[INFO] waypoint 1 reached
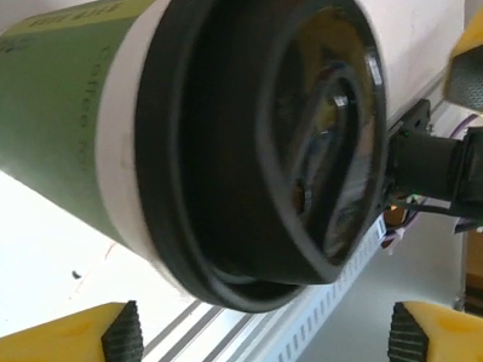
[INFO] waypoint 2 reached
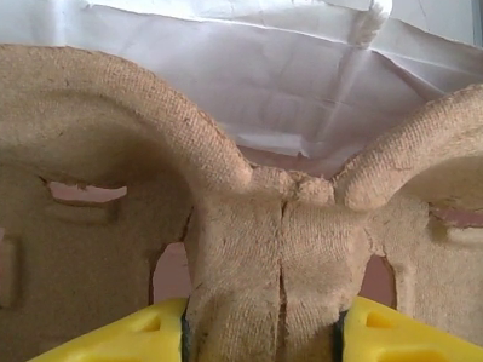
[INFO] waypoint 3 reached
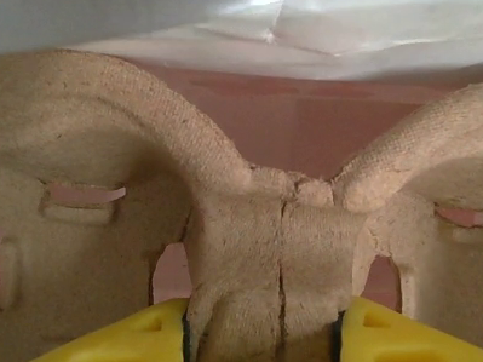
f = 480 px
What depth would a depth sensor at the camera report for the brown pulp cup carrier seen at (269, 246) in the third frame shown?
8.0 centimetres.
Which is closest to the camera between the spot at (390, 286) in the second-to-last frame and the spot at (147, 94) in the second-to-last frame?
The spot at (147, 94) in the second-to-last frame.
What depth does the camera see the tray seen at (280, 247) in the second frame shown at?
7.9 centimetres.
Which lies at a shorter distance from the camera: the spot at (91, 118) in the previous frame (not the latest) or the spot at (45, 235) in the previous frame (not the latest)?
The spot at (91, 118) in the previous frame (not the latest).
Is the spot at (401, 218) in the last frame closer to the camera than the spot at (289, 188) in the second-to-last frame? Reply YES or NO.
NO.
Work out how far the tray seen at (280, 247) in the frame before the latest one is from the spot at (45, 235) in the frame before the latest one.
6.0 centimetres.
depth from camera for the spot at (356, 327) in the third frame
7.9 centimetres.
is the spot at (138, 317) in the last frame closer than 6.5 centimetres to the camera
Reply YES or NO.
NO.
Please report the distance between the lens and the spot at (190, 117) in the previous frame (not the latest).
7.6 centimetres.
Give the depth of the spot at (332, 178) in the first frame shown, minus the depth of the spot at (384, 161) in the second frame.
4.7 centimetres.
